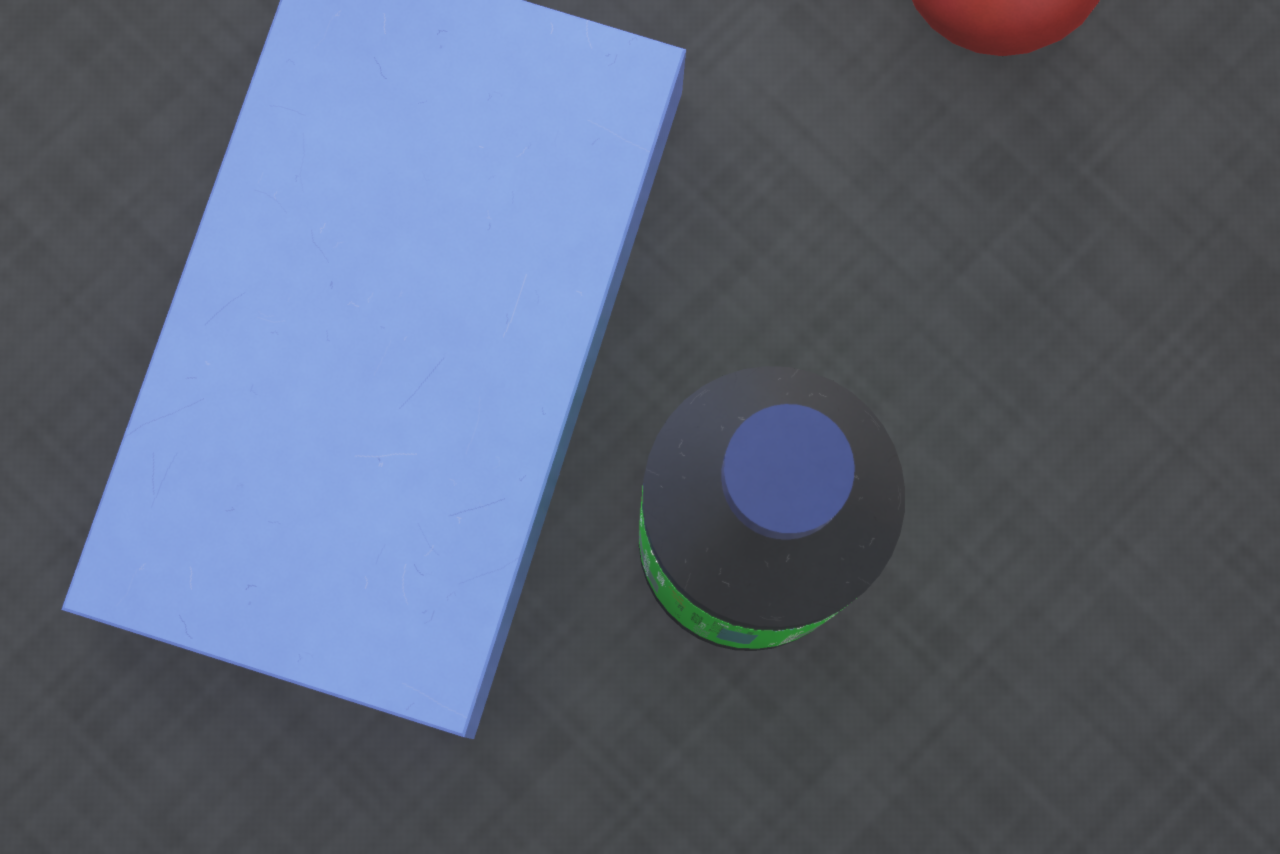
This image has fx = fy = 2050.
1. I want to know how far the box at (382, 347) is from the camera. Use a full sentence.
From the lens, the box at (382, 347) is about 23.2 inches away.
2. Depth of pixel (594, 259) from the viewer? Tell me briefly.
Pixel (594, 259) has a depth from the camera of 23.4 inches.
3. Give me the range from the camera to pixel (451, 87). Use a full sentence.
The distance from the camera to pixel (451, 87) comes out to 23.7 inches.
4. Along the camera's depth axis, how much farther is pixel (493, 539) than the bottle at (767, 507)? Use a full sentence.
The range offset of pixel (493, 539) beyond the bottle at (767, 507) is 4.4 inches.
5. For this image, determine the depth of pixel (494, 606). Tell me briefly.
Pixel (494, 606) lies at roughly 22.7 inches from the camera.
6. If I'm looking through this camera, how far away is pixel (536, 519)? Tell me briefly.
In camera coordinates, pixel (536, 519) has a depth of 23.2 inches.
7. What depth does the camera see pixel (374, 374) at? Tell me briefly.
Pixel (374, 374) sits 23.1 inches from the camera.
